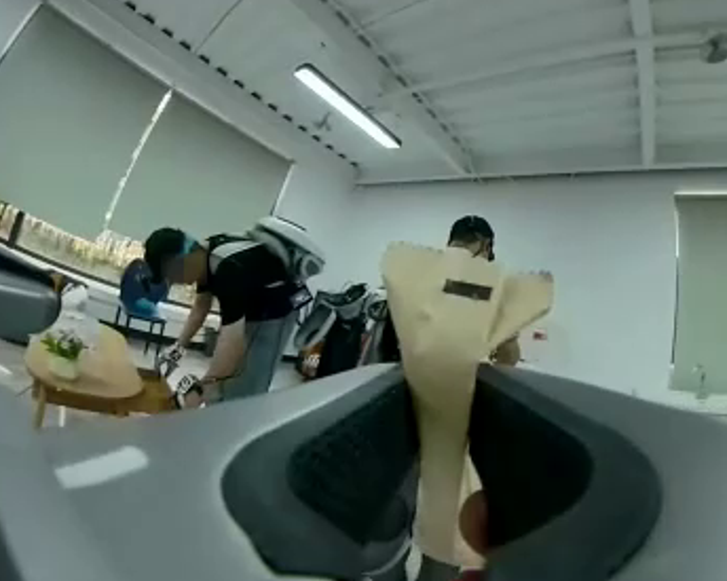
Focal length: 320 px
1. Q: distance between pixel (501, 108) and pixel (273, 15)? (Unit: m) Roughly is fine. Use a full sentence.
Pixel (273, 15) lies at a distance from pixel (501, 108) of about 2.0m.
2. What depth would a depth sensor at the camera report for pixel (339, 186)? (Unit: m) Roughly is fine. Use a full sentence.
The scene depth at pixel (339, 186) is 4.5m.
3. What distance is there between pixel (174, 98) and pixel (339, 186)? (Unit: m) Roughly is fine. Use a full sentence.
The distance separating pixel (174, 98) and pixel (339, 186) is roughly 2.4m.
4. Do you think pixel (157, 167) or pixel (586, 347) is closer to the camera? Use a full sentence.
Of pixel (157, 167) and pixel (586, 347), nearest the camera position is pixel (586, 347).
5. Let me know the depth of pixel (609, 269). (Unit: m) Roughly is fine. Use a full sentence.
In this image, the depth of pixel (609, 269) is roughly 2.2m.
